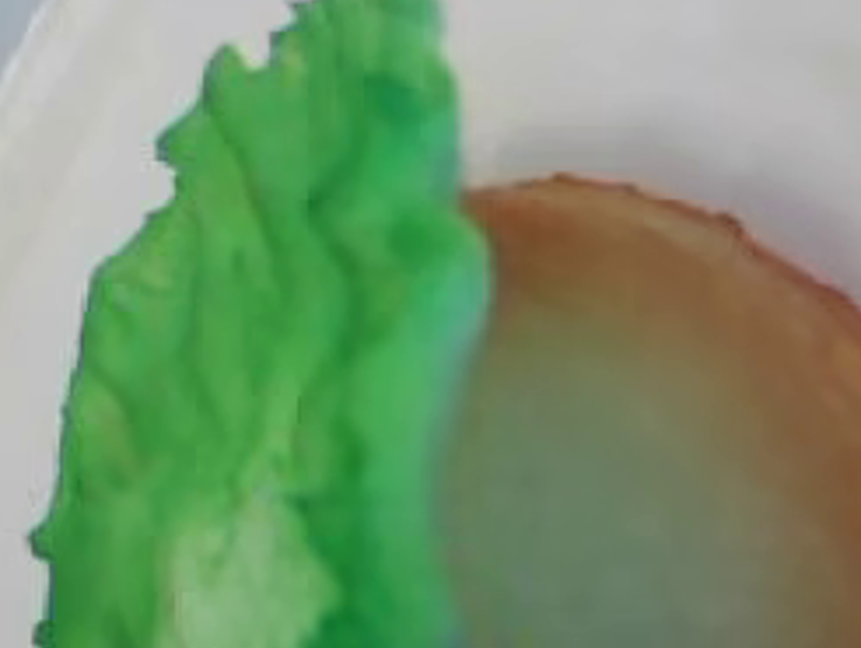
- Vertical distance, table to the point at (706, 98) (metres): 0.000
